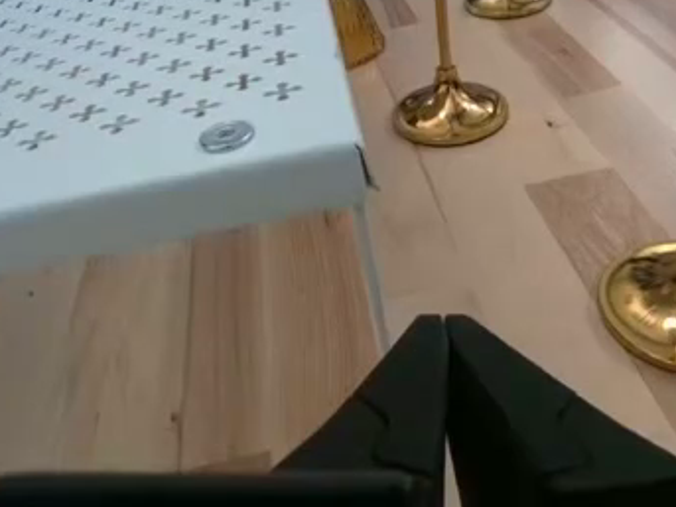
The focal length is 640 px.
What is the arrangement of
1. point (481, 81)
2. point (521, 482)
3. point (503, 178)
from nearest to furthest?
point (521, 482) → point (503, 178) → point (481, 81)

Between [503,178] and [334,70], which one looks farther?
[503,178]

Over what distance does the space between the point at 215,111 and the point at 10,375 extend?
0.22m

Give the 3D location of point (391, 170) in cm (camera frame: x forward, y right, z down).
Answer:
(36.1, 3.1, -4.7)

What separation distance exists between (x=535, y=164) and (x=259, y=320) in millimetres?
170

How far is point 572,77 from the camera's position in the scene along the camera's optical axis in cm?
40.3

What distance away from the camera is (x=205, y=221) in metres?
0.12

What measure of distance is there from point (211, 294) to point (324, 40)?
0.590ft

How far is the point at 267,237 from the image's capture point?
1.106 feet

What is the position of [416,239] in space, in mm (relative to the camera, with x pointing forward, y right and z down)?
(313, 39, -7)

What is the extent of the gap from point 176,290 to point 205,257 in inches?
1.00

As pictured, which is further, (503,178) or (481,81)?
(481,81)

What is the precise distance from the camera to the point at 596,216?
301 mm

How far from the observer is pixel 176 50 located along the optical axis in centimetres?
17.5

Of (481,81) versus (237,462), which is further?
(481,81)

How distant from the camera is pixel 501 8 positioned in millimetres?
494

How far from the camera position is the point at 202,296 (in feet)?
1.02

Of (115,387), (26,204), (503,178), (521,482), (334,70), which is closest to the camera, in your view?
(521,482)

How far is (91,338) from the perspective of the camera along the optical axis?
30.5cm

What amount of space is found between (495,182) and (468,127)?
2.02 inches

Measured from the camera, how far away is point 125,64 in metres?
0.17

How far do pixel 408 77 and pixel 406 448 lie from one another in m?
0.41

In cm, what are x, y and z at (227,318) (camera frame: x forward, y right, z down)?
(29.8, -5.0, 3.0)
